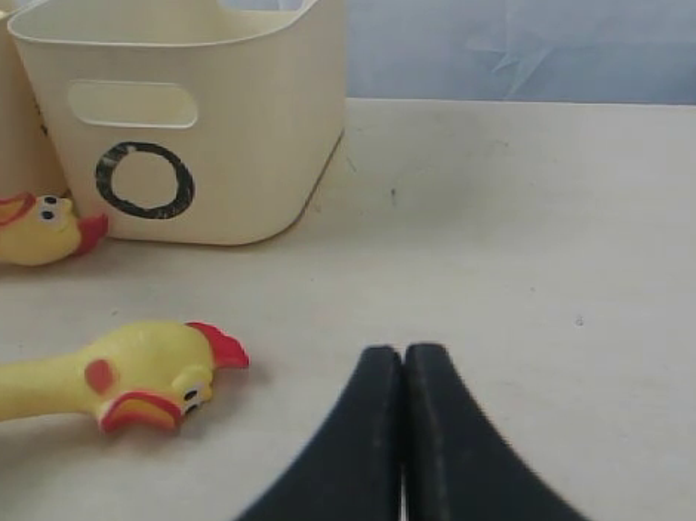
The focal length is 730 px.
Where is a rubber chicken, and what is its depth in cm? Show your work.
Pixel: (25, 230)
Endpoints: (19, 194), (19, 264)
Size in the image = 264 − 194 = 70 px
True size ≈ 4.4 cm
Depth = focal length × true size / size in the image = 730 × 4.4 / 70 = 45.9 cm
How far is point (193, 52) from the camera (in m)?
0.40
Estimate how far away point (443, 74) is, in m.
0.81
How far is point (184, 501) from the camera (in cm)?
32.3
